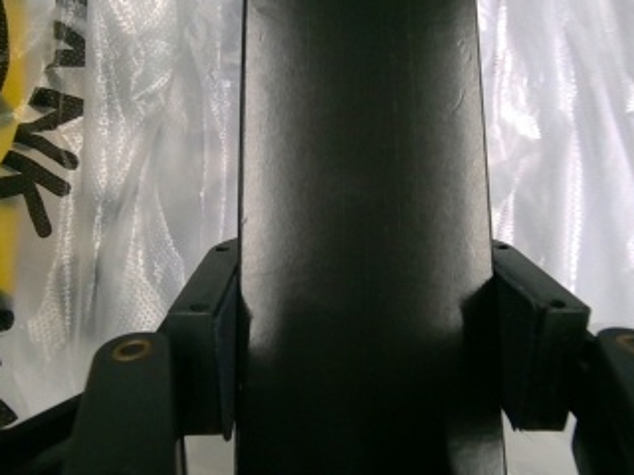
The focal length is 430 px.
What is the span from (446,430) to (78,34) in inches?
6.00

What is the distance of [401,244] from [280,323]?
0.027m

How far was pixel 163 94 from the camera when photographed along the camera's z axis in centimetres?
14.2

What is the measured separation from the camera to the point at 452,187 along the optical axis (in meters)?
0.084

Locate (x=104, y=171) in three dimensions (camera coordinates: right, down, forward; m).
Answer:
(-0.071, -0.022, 0.144)

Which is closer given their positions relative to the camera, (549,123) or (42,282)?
(42,282)

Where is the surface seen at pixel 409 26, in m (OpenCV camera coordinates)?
(0.019, -0.044, 0.089)

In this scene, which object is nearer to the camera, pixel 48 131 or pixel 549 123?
pixel 48 131

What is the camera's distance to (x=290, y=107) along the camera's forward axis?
0.087 meters

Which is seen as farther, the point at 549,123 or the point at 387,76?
the point at 549,123

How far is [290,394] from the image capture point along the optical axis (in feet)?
0.257

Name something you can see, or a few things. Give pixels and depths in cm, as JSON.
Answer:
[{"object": "bar", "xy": [359, 149], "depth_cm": 8.5}]

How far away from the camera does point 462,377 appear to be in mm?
79

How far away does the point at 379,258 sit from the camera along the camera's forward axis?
0.269ft

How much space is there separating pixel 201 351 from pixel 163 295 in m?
0.078

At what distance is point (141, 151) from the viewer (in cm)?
14.7

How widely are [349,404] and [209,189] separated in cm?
10.1

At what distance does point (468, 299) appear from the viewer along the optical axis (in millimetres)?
81
